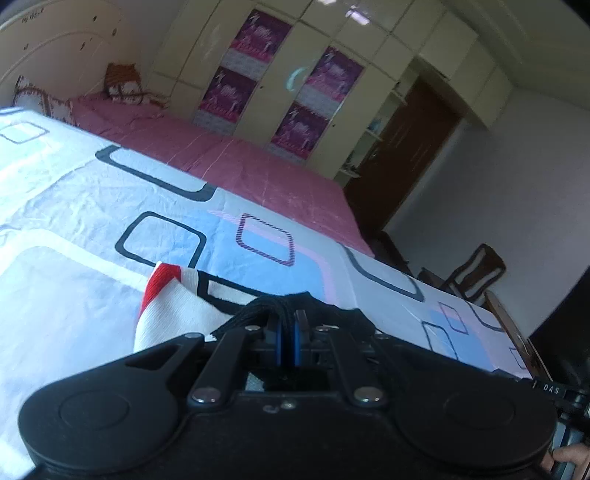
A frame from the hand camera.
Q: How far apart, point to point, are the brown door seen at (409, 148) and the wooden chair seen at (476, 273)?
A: 164.9 cm
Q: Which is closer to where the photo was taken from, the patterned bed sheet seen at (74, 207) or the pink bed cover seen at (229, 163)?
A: the patterned bed sheet
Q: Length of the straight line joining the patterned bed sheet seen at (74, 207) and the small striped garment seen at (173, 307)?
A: 19.8 cm
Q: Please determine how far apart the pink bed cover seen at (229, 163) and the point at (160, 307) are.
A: 117.0 cm
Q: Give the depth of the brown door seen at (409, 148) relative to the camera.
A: 282.1 cm
